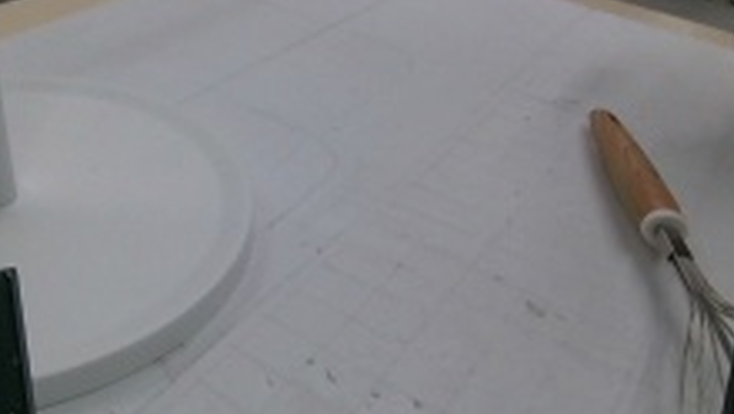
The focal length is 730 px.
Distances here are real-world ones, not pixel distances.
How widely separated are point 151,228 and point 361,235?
0.293ft

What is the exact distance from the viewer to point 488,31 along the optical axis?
53.9cm

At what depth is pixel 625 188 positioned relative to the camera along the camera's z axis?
35.8 cm

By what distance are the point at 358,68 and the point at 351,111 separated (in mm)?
58

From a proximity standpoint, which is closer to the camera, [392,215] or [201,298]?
[201,298]

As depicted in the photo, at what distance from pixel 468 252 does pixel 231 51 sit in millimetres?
218

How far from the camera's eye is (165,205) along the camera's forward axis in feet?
0.96

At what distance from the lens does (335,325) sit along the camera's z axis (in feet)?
0.87

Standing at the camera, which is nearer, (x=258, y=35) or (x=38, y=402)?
(x=38, y=402)

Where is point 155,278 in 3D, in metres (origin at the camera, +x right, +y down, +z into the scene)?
(-0.077, 0.026, 0.255)

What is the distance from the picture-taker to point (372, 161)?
1.196 feet

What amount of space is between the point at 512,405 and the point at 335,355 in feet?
0.20

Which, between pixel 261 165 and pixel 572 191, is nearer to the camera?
pixel 261 165

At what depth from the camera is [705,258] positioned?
1.112 ft

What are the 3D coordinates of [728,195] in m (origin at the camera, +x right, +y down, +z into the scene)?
(0.185, -0.005, 0.391)

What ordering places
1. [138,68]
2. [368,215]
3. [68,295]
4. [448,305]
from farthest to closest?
[138,68], [368,215], [448,305], [68,295]

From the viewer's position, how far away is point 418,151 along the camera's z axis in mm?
380

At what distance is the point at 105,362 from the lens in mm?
222

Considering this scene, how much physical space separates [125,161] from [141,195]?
27 mm

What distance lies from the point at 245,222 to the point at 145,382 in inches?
3.33

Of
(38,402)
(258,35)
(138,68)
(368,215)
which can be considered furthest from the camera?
(258,35)

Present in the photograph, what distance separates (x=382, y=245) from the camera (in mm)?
310

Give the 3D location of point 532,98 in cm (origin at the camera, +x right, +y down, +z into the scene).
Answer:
(9.9, -6.5, 45.6)
